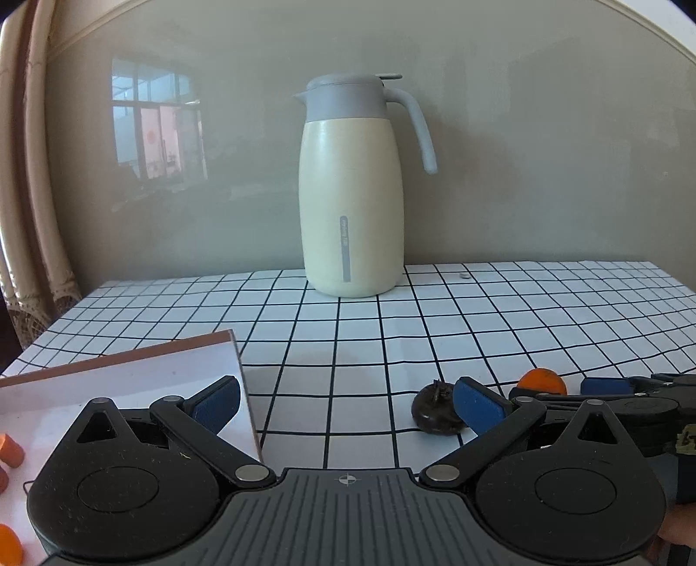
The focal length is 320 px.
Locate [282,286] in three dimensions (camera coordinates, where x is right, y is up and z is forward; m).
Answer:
(-0.091, 0.019, 0.448)

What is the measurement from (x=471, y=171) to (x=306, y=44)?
0.315 meters

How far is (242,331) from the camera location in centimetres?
34.9

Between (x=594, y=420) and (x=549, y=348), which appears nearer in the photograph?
(x=594, y=420)

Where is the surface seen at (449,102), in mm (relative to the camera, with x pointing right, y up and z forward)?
(148, 290, 399)

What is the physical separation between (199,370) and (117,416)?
205 mm

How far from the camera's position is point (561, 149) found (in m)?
0.414

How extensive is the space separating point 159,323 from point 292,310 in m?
0.179

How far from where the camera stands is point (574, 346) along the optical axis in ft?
0.927

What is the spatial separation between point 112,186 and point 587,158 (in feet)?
2.784

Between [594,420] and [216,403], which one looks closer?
[594,420]

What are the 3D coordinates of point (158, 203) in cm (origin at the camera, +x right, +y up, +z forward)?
(-32.2, 16.4, 46.8)

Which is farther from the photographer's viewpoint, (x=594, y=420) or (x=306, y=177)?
(x=306, y=177)

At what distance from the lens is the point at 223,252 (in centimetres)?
50.7

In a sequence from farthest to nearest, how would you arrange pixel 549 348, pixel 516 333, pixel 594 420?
pixel 516 333
pixel 549 348
pixel 594 420

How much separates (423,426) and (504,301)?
0.770ft

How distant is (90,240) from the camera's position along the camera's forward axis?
49.1 cm

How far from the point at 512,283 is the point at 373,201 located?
23.1 centimetres

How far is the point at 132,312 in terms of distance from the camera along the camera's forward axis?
0.399 m

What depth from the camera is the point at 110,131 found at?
0.407 meters

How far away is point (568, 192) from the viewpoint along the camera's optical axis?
0.445 meters

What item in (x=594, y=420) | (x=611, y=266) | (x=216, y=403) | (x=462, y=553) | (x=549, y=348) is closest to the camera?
(x=462, y=553)

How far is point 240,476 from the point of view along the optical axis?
59mm
